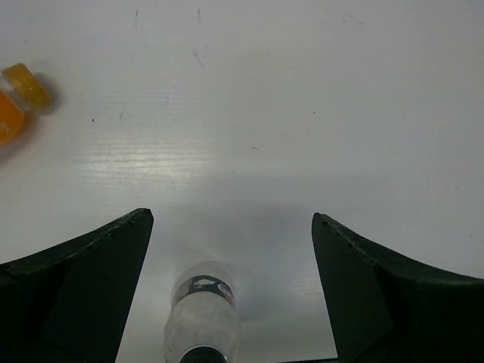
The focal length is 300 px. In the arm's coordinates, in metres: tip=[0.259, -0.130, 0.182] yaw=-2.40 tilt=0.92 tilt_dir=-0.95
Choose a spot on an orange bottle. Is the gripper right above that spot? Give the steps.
Orange bottle: pixel (15, 102)
Spot straight below the gripper: (211, 204)
Offset right in the image ≈ -0.174 m
Offset up in the image ≈ 0.089 m
Image right, in the arm's axes = (cos(yaw), sin(yaw)) = (cos(-2.40), sin(-2.40)) = (-0.737, -0.675)
Image up, in the arm's axes = (-sin(yaw), cos(yaw)) = (0.675, -0.737)
Move = offset right · image right + offset up · image up = -0.174 · (-0.737, -0.675) + 0.089 · (0.675, -0.737) = (0.188, 0.052) m
Goal = tip + move = (0.259, -0.130) + (0.188, 0.052) = (0.447, -0.078) m
Length of the move = √(0.188² + 0.052²) = 0.195 m
Lined up (within 0.02 m)? 0.195 ≥ 0.02, so no
